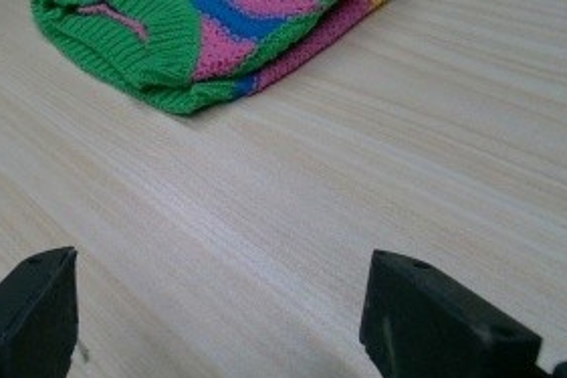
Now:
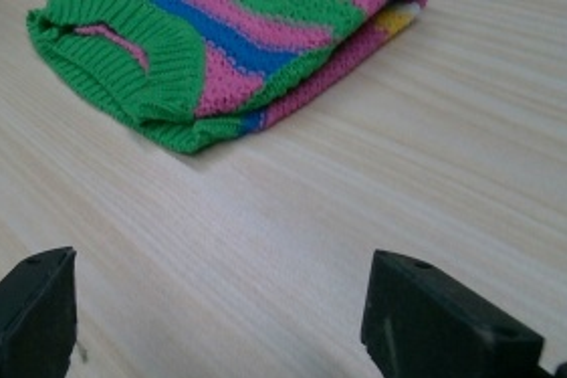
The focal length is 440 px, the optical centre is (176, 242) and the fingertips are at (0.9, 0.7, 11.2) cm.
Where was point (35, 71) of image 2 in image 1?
[40, 49]
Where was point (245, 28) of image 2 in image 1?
[238, 1]
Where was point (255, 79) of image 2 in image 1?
[248, 44]
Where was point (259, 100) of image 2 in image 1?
[252, 62]
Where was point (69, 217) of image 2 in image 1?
[75, 174]
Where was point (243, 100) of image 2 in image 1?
[237, 63]
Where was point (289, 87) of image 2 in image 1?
[279, 51]
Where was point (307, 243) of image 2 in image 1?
[299, 189]
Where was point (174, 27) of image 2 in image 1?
[172, 2]
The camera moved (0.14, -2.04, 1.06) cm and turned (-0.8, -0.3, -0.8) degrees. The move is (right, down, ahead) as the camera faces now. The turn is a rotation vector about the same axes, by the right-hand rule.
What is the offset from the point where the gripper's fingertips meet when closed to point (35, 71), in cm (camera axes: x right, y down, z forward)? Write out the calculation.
Same point in image 1: (40, 49)
Lens distortion: small
With the camera's turn undone = (40, 49) rotated by (0.8, 0.3, 0.8) degrees = (44, 40)
Parallax in y = 40 - 71 = -31 px
Pixels from centre = 40 - 242 = -202 px
Depth = (focal length * move down - pixels from centre * move ahead) / parallax = (440 * (-2.04) - (-202) * 1.06) / (-31) = (-897.6 - (-214.12)) / (-31) = -683.48 / (-31) = 22.0 cm
Right of the camera = (x - centre x) * depth / focal length = (35 - 176) * 22.0 / 440 = -7.0 cm
Down from the camera = (y - centre y) * depth / focal length = (71 - 242) * 22.0 / 440 = -8.6 cm
Offset = (right, down, depth) - fingertips = (-7.0, -8.6, 22.0) - (0.9, 0.7, 11.2) = (-7.9, -9.3, 10.8) cm
Between the fingers? no
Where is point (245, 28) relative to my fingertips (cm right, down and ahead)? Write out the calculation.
Same point in image 1: (238, 1)
Lens distortion: small
With the camera's turn undone = (238, 1) rotated by (0.8, 0.3, 0.8) degrees = (244, -6)
Parallax in y = -6 - 28 = -34 px
Pixels from centre = -6 - 242 = -248 px
Depth = (focal length * move down - pixels from centre * move ahead) / parallax = (440 * (-2.04) - (-248) * 1.06) / (-34) = (-897.6 - (-262.88)) / (-34) = -634.72 / (-34) = 18.7 cm
Right of the camera = (x - centre x) * depth / focal length = (245 - 176) * 18.7 / 440 = 2.9 cm
Down from the camera = (y - centre y) * depth / focal length = (28 - 242) * 18.7 / 440 = -9.1 cm
Offset = (right, down, depth) - fingertips = (2.9, -9.1, 18.7) - (0.9, 0.7, 11.2) = (2.0, -9.8, 7.5) cm
Between the fingers? no
